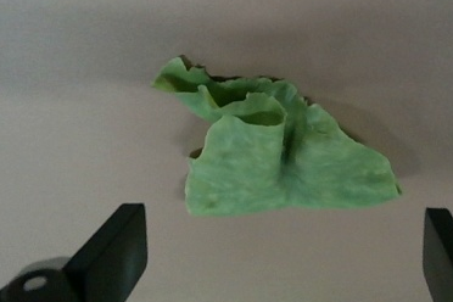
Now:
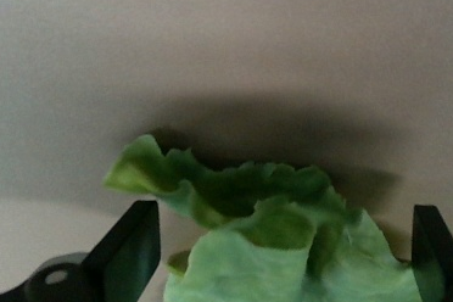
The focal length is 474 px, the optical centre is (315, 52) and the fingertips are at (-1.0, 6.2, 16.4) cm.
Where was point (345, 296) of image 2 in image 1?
[310, 171]
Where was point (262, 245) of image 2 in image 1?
[252, 123]
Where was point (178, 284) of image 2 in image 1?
[197, 162]
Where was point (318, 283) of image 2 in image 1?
[292, 164]
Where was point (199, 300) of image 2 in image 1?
[209, 186]
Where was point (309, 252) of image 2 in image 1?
[284, 135]
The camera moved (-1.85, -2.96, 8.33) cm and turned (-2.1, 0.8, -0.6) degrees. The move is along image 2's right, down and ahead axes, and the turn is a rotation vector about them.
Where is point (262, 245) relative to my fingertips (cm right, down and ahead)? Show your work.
Match in image 1: (252, 123)
Lens distortion: small
Without the rotation = (252, 123) rotated by (2.1, -0.8, 0.6) degrees = (245, 105)
Parallax in y = 105 - 245 = -140 px
Pixels from centre = 105 - 52 = 53 px
Depth = (focal length × move down - pixels from centre × move ahead) / parallax = (474 × (-2.96) - 53 × 8.33) / (-140) = (-1403.04 - 441.49) / (-140) = -1844.53 / (-140) = 13.2 cm
Right of the camera = (x - centre x) × depth / focal length = (262 - 315) × 13.2 / 474 = -1.5 cm
Down from the camera = (y - centre y) × depth / focal length = (245 - 52) × 13.2 / 474 = 5.4 cm
From the fingertips = (right, down, depth) - fingertips = (-1.5, 5.4, 13.2) - (-1.0, 6.2, 16.4) = (-0.5, -0.8, -3.2) cm
Between the fingers? maybe
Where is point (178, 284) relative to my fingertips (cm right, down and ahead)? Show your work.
Match in image 1: (197, 162)
Lens distortion: small
Without the rotation = (197, 162) rotated by (2.1, -0.8, 0.6) degrees = (190, 143)
Parallax in y = 143 - 284 = -141 px
Pixels from centre = 143 - 52 = 91 px
Depth = (focal length × move down - pixels from centre × move ahead) / parallax = (474 × (-2.96) - 91 × 8.33) / (-141) = (-1403.04 - 758.03) / (-141) = -2161.07 / (-141) = 15.3 cm
Right of the camera = (x - centre x) × depth / focal length = (178 - 315) × 15.3 / 474 = -4.4 cm
Down from the camera = (y - centre y) × depth / focal length = (284 - 52) × 15.3 / 474 = 7.5 cm
From the fingertips = (right, down, depth) - fingertips = (-4.4, 7.5, 15.3) - (-1.0, 6.2, 16.4) = (-3.4, 1.3, -1.1) cm
Between the fingers? maybe
